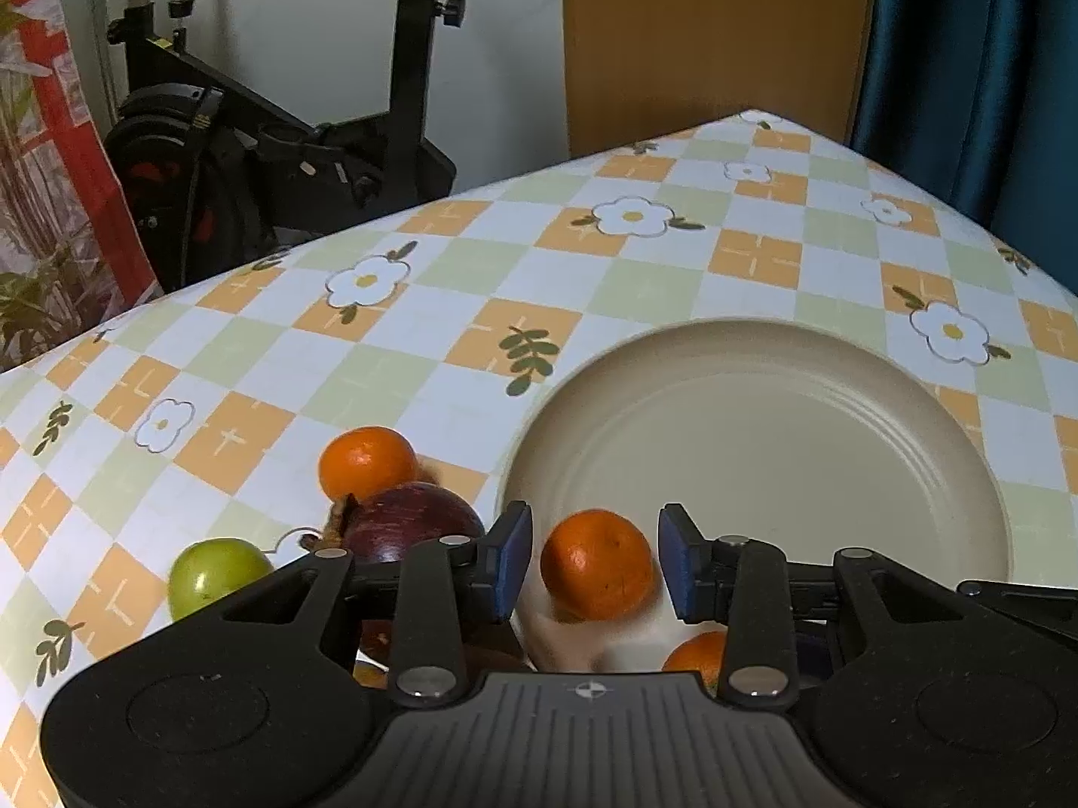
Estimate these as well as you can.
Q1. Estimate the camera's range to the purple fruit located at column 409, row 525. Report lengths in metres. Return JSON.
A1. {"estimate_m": 0.154}

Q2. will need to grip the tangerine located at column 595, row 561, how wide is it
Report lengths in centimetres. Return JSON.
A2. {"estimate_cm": 3.6}

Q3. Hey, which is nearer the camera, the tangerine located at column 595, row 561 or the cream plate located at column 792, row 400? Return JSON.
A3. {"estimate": "tangerine"}

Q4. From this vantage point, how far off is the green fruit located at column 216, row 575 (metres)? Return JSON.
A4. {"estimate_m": 0.153}

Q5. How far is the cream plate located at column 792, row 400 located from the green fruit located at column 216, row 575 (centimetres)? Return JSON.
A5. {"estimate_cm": 24.3}

